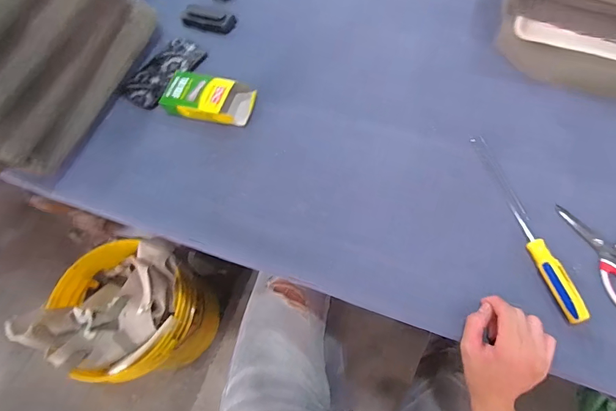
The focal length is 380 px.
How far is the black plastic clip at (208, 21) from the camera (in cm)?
74.9
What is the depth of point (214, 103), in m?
0.633
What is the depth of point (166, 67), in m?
0.686
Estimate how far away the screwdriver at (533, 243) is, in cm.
54.7
